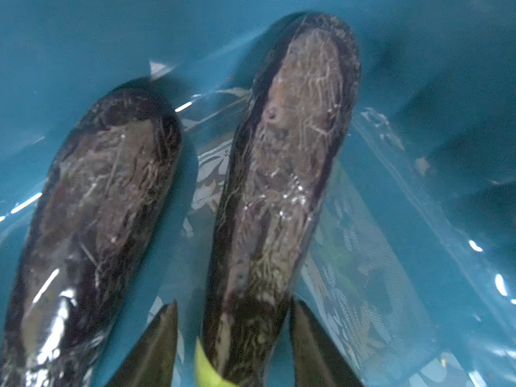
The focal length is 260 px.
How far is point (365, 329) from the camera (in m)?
0.109
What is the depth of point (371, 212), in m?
0.117
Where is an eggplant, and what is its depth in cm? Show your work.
Position in the image: (287, 182)
Edge pixels: (223, 187), (318, 218)
Apparent size = sqrt((318 - 223)^2 + (218 - 187)^2) = 100 px
Actual size ≈ 3.5 cm
Depth = focal length * actual size / apparent size = 260 * 3.5 / 100 = 9.1 cm
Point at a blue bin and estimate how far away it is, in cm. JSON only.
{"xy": [460, 63], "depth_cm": 8.4}
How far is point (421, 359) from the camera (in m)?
0.105
